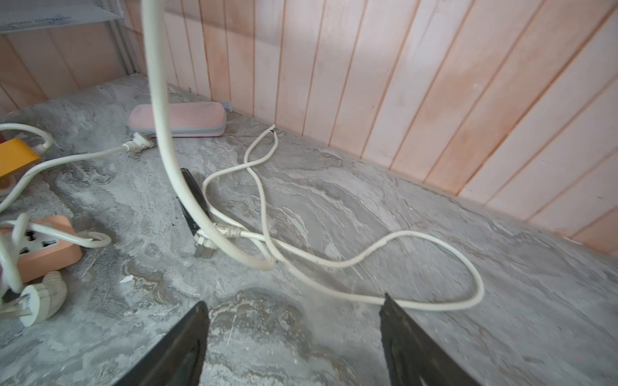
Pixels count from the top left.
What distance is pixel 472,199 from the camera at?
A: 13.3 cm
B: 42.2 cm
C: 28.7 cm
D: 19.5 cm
B
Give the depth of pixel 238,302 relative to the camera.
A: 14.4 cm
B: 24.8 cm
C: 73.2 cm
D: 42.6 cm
B
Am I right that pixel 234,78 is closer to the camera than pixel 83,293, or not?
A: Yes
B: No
B
